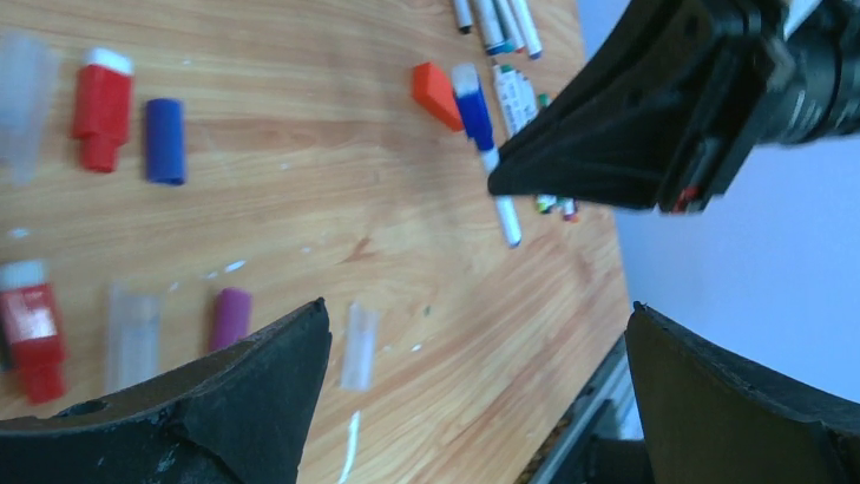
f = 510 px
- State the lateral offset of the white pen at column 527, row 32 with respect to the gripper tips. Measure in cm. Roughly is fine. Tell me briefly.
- Approximately 4 cm right.
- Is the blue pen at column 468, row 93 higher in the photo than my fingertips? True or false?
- True.
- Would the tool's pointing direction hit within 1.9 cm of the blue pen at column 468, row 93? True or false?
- true
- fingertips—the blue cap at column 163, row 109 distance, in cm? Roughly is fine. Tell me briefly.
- Around 14 cm, I'd say.
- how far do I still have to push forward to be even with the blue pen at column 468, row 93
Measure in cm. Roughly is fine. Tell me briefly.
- Around 10 cm forward.
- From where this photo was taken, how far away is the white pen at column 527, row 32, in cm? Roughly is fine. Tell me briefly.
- 50 cm.
